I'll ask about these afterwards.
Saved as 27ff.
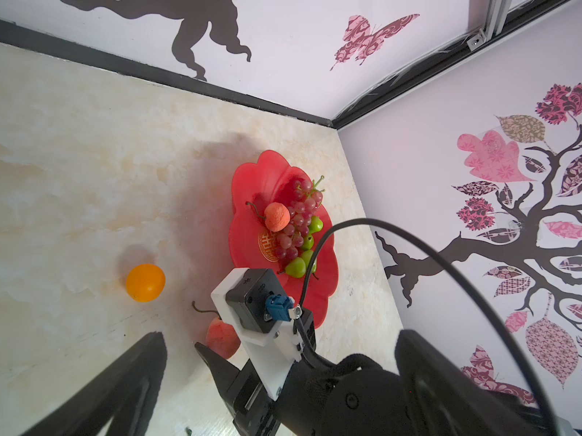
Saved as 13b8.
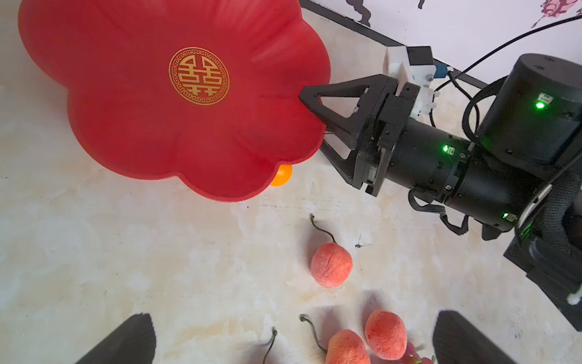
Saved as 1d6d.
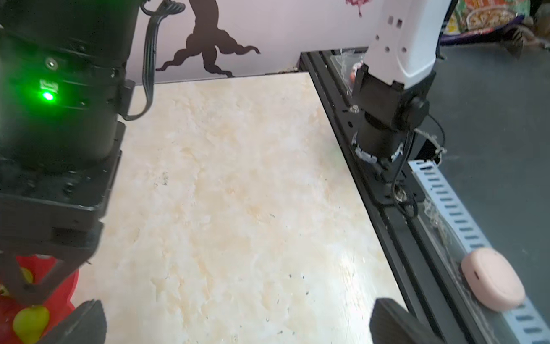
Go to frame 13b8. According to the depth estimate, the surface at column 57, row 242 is 8.6 inches from the camera.
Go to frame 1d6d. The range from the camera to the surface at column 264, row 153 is 18.8 inches.
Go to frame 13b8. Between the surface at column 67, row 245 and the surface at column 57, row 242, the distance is 0.3 inches.
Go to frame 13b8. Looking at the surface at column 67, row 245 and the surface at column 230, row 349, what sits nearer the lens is the surface at column 67, row 245.
